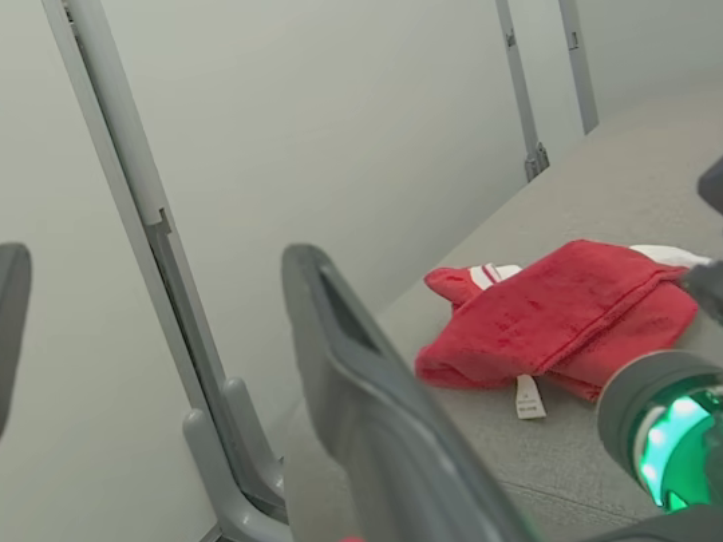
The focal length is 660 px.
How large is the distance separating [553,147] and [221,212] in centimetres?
86.0

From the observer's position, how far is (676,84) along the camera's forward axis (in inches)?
51.69

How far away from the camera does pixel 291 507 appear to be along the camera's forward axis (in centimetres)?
66.5

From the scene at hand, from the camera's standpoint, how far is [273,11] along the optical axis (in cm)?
93.4

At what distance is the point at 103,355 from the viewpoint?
748 millimetres

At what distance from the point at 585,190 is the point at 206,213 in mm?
469

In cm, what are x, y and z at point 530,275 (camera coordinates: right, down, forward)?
(11.5, 0.1, 51.6)

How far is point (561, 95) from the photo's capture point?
1.435 meters

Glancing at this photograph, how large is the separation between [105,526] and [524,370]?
0.534 m

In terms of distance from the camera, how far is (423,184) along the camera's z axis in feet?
4.165

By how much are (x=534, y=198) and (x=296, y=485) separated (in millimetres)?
486

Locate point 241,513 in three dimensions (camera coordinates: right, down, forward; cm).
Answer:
(-16.3, 33.3, 91.7)

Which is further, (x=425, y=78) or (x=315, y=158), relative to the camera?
(x=425, y=78)

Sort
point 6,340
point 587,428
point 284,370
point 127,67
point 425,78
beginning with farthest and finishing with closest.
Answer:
point 425,78, point 284,370, point 127,67, point 587,428, point 6,340

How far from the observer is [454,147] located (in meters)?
1.339

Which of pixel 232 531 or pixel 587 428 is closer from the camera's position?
pixel 587 428

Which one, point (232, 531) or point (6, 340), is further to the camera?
point (232, 531)

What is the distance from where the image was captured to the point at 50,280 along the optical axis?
26.62 inches

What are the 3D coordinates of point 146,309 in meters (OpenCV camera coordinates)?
(-0.266, 0.052, 0.801)

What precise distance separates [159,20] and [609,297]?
1.961 feet

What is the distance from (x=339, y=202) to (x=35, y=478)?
0.624 meters

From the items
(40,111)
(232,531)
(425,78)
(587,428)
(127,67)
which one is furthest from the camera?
(425,78)

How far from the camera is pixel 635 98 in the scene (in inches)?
53.54
